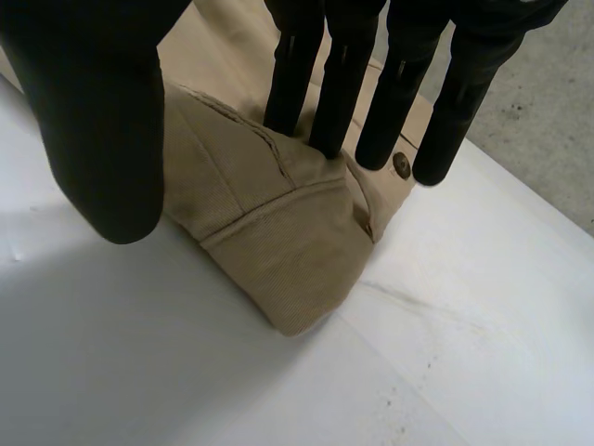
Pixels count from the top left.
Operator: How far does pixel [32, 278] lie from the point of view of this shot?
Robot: 99 millimeters
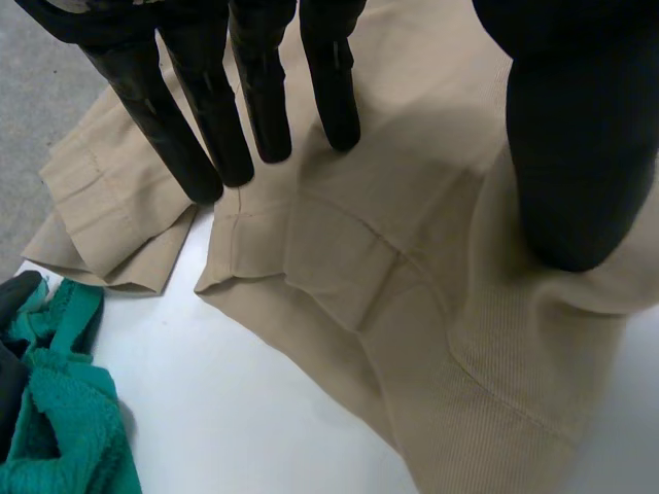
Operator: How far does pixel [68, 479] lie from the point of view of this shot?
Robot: 163 millimeters
